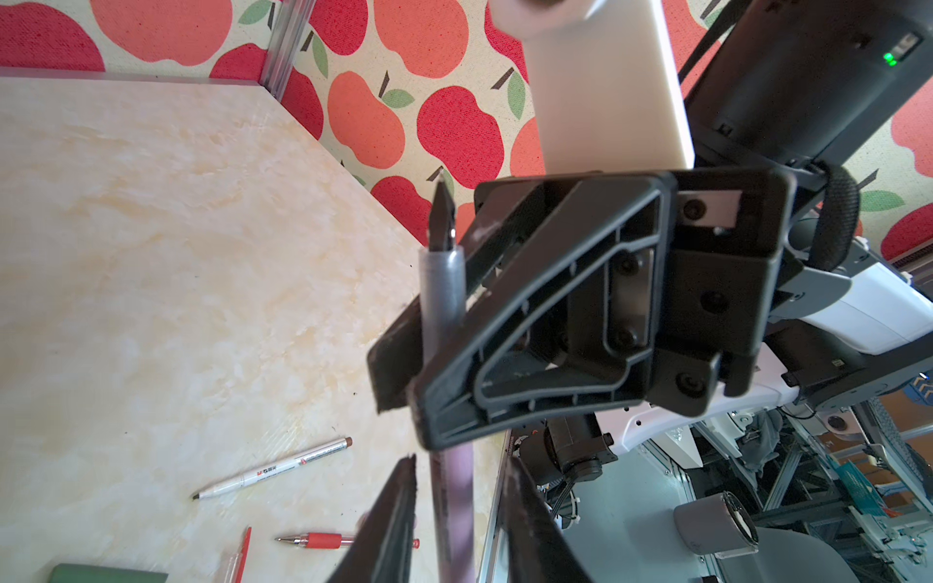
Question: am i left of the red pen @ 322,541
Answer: no

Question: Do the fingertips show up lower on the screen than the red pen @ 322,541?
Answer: No.

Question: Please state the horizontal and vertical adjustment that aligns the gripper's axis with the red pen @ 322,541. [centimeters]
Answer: The gripper should go 11.7 centimeters left and 22.6 centimeters down.

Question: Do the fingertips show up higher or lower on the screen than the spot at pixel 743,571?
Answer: In the image, the fingertips appear higher than the spot at pixel 743,571.

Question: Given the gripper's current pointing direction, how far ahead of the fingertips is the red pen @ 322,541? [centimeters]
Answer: About 10.0 centimeters, forward only.

